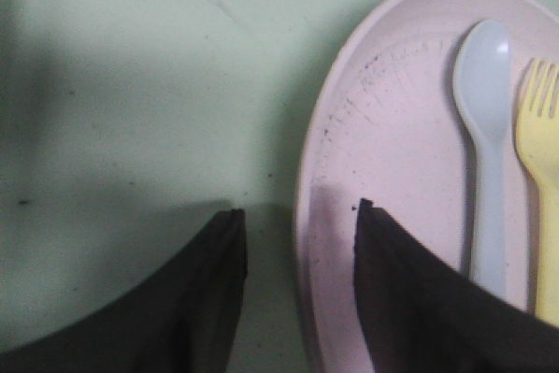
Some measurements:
how should the end effector move to reach the yellow fork, relative to itself
Answer:
Right: 4.1in, up: 0.2in, forward: 3.4in.
how should the end effector move to reach the plate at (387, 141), relative to itself
Answer:
Right: 1.2in, up: 0.5in, forward: 2.0in.
